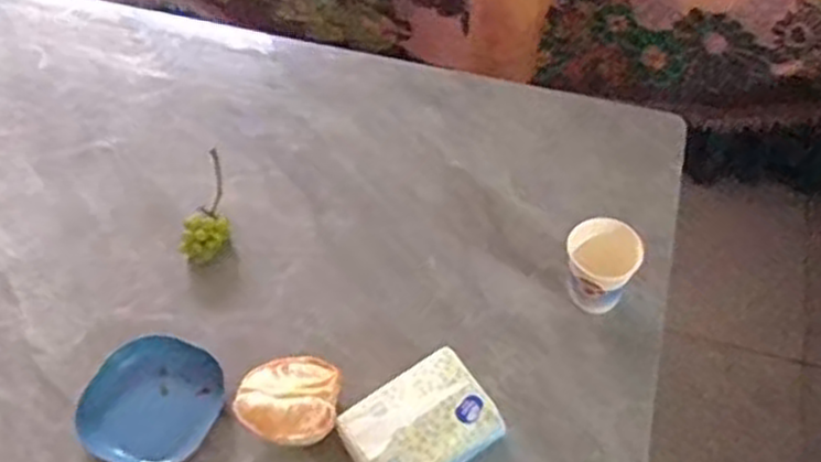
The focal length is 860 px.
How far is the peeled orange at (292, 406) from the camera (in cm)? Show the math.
Endpoints: (232, 401), (338, 401)
Real span ≈ 10.2 cm
Span in pixels = 338 - 232 = 106 px
Distance from the camera = focal length * real span / span in pixels = 860 * 10.2 / 106 = 82.8 cm
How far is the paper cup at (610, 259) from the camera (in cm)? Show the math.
Endpoints: (603, 217), (603, 314)
Real span ≈ 10.1 cm
Span in pixels = 314 - 217 = 97 px
Distance from the camera = focal length * real span / span in pixels = 860 * 10.1 / 97 = 89.5 cm
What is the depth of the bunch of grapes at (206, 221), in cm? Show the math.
Endpoints: (216, 147), (194, 265)
Real span ≈ 13.4 cm
Span in pixels = sqrt((216 - 194)^2 + (265 - 147)^2) = 120 px
Distance from the camera = focal length * real span / span in pixels = 860 * 13.4 / 120 = 96.0 cm
